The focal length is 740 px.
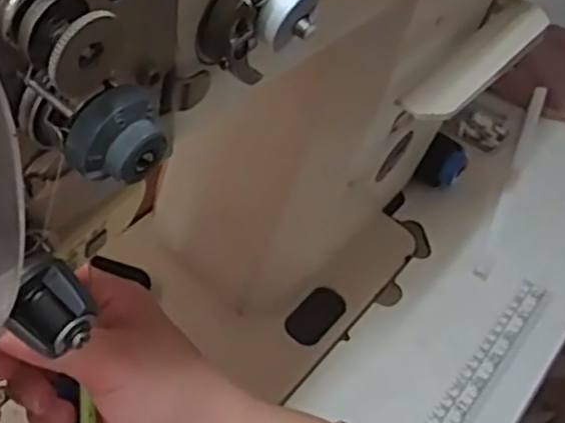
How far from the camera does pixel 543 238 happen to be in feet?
2.083

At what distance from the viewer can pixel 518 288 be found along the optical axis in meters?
0.602

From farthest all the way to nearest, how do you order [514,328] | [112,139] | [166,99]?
1. [514,328]
2. [166,99]
3. [112,139]

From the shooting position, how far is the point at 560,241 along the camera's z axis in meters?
0.634

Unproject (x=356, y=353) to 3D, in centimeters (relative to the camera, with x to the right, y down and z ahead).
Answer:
(5.4, 10.5, 56.3)

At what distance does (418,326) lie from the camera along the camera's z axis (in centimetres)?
56.0

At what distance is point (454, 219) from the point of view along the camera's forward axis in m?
0.641

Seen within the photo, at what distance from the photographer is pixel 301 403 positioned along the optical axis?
0.591 m

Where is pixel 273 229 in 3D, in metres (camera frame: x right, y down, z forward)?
(-0.006, 0.012, 0.498)

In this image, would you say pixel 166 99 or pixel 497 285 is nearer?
pixel 166 99

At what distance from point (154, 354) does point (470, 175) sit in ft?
1.442

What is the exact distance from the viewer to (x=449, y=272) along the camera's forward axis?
23.85 inches

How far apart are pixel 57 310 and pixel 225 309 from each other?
0.367 m

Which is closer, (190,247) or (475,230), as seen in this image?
(190,247)

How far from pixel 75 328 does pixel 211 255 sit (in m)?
0.349

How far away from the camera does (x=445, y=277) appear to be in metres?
0.601

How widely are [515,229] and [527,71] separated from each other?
0.867 feet

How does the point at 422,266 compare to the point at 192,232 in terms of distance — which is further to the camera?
the point at 422,266

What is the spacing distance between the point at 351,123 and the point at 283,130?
3.9 cm

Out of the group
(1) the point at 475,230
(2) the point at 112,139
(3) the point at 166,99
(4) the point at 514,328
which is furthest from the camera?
(1) the point at 475,230

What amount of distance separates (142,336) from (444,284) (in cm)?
33.8

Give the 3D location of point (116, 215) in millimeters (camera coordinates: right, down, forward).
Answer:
(-56, 1, 246)

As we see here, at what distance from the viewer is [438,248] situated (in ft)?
2.046
